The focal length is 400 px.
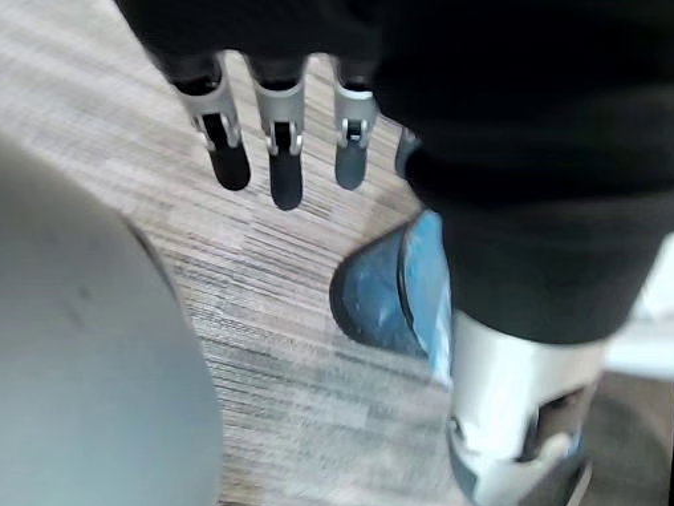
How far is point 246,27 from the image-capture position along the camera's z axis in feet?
0.22

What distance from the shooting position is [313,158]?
67.0 centimetres

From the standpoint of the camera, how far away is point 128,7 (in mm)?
68

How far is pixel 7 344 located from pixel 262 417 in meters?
0.52

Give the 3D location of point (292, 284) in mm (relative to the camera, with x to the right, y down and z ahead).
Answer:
(-68, 48, 613)

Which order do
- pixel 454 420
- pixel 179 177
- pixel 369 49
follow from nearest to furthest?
pixel 369 49
pixel 454 420
pixel 179 177

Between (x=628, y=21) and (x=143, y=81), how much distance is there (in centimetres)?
65.0

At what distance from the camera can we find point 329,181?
67.7 cm

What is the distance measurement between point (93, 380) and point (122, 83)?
586 millimetres

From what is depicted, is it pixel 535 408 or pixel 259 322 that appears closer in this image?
pixel 535 408

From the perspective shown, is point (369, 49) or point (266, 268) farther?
point (266, 268)

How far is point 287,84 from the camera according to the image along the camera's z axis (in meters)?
0.12

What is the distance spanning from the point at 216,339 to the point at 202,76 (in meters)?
0.49

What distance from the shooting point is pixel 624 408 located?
0.90 m

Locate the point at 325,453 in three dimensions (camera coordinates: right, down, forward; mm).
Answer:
(-16, 298, 586)

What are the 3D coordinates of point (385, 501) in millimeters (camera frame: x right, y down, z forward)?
(76, 387, 615)

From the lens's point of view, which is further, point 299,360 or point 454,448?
point 299,360

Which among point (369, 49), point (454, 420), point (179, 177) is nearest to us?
point (369, 49)

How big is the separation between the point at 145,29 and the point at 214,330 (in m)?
0.52

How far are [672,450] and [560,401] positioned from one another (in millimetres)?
1216

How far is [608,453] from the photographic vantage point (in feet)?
2.79

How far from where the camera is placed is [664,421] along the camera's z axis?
0.96 m

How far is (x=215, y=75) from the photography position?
11.0 cm
